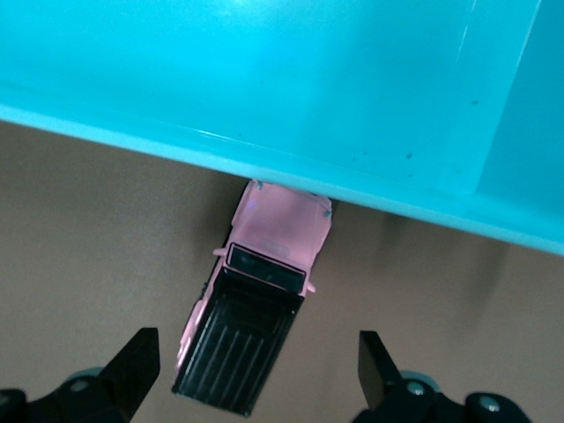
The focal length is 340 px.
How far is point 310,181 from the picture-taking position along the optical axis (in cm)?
10.3

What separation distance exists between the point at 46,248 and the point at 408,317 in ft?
0.742

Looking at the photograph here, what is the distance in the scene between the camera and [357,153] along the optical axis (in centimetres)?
20.3

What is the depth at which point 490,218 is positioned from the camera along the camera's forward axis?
0.127 metres

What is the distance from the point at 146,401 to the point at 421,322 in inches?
7.31

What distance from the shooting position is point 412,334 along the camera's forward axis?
0.223 meters

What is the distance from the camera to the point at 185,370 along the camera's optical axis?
0.549 ft

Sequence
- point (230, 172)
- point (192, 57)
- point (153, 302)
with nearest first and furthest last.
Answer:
point (230, 172) < point (192, 57) < point (153, 302)

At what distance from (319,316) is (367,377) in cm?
8.5

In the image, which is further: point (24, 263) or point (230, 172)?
point (24, 263)

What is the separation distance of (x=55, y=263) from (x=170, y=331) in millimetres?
79

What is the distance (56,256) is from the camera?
0.199 metres

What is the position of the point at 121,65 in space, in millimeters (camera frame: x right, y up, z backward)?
(-89, 81, -186)

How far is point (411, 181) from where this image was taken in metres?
0.207

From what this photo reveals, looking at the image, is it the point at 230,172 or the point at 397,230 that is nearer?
the point at 230,172

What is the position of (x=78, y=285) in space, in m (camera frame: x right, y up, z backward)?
(-0.123, -0.044, -0.203)

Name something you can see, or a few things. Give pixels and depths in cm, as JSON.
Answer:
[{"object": "pink jeep toy", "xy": [265, 292], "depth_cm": 16.6}, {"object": "desk", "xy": [98, 229], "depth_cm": 19.9}]

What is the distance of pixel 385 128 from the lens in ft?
0.662
